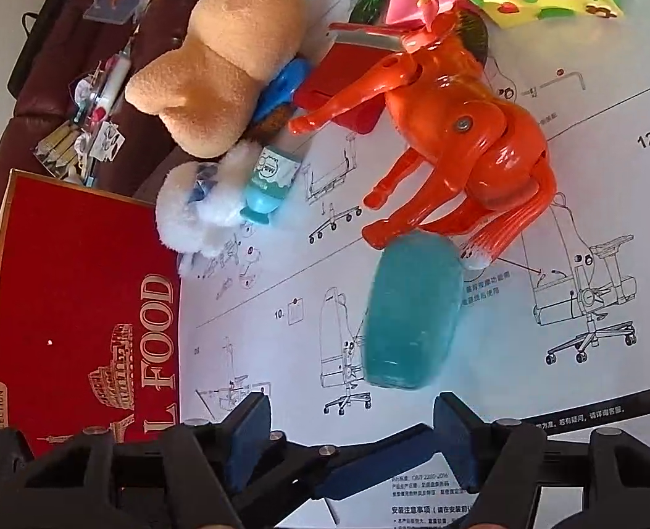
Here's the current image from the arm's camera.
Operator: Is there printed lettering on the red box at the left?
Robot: Yes, the red box has lettering printed on it.
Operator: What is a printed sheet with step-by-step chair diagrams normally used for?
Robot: It is normally used to show someone how to put the chair together.
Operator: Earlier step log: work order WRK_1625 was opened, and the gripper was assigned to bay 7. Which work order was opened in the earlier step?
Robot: The work order opened was WRK_1625.
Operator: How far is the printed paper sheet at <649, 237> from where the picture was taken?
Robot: Approximately 15.3 cm.
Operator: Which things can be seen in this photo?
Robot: There is a shiny orange toy animal, a translucent teal object, a tan plush, a fluffy white toy, a red box with lettering, and a printed sheet with chair drawings.
